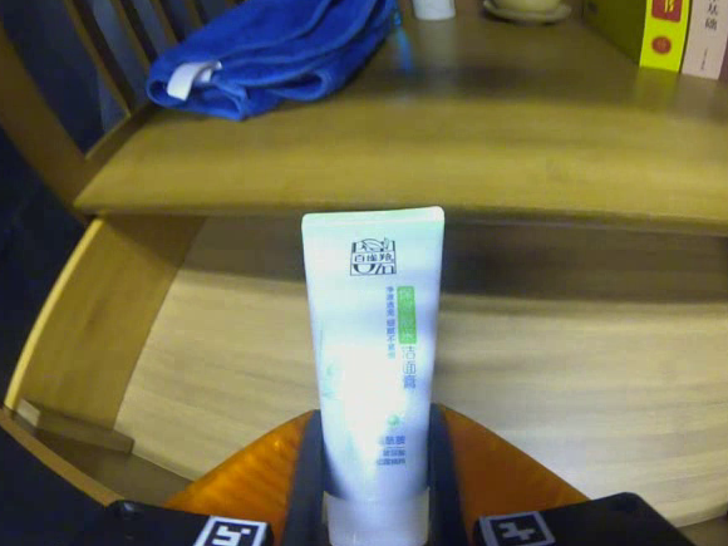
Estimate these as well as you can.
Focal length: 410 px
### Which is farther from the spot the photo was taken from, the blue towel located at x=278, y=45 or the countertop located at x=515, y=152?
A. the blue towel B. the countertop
A. the blue towel

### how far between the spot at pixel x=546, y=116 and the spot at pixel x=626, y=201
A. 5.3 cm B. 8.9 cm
B. 8.9 cm

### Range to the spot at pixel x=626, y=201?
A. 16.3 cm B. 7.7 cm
A. 16.3 cm

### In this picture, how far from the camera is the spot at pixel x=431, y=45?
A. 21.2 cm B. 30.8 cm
B. 30.8 cm

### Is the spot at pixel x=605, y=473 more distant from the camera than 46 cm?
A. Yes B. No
B. No

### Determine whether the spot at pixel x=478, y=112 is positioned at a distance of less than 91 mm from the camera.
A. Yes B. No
B. No

